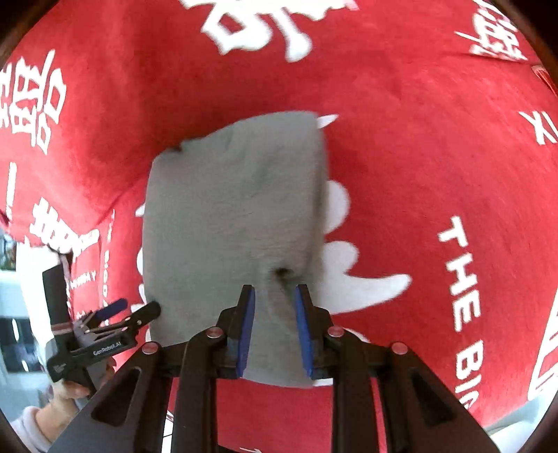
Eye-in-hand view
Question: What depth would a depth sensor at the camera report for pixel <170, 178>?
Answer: About 234 mm

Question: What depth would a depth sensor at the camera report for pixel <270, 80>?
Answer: About 195 mm

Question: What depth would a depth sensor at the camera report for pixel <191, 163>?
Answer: About 234 mm

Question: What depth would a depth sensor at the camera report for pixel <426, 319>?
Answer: About 131 mm

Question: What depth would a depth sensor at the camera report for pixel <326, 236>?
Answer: About 179 mm

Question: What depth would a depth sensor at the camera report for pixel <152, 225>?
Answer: About 219 mm

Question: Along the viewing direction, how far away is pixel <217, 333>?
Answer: About 77 mm

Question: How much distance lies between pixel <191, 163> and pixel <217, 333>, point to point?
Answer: About 213 mm

